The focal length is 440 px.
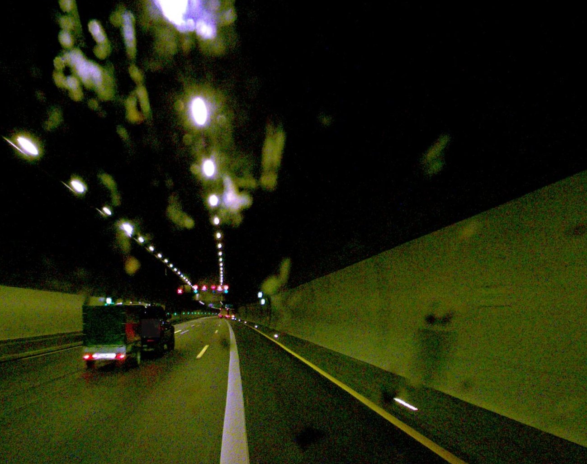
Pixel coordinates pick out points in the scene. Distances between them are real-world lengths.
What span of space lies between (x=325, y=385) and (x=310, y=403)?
78.0 inches

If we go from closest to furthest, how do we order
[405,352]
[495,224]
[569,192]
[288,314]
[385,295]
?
1. [569,192]
2. [495,224]
3. [405,352]
4. [385,295]
5. [288,314]

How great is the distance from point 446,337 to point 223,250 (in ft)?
110

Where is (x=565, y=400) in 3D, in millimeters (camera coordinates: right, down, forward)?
(3159, 1979, 5447)

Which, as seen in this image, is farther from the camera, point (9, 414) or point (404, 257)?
point (404, 257)

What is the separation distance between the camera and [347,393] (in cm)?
815

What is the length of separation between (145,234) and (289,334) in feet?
46.2

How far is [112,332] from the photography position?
9867 mm

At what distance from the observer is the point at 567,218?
18.9 feet

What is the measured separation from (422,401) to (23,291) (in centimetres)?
2503

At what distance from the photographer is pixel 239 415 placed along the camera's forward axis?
617cm

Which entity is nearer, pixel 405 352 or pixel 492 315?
pixel 492 315

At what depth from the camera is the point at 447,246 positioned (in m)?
8.51

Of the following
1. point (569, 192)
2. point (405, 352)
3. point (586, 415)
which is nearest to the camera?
point (586, 415)

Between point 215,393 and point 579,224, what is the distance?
5982mm

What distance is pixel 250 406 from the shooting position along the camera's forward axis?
22.2 feet

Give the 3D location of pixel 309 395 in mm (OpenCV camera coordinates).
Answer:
(279, 2944, 7808)

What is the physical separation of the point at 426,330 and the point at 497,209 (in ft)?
11.3

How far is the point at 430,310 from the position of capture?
30.9 feet

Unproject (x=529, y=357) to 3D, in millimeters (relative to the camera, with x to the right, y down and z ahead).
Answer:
(3131, 1696, 6269)

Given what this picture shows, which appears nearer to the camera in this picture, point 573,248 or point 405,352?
point 573,248

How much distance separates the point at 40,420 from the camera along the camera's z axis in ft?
17.8

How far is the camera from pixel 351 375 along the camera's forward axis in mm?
10202
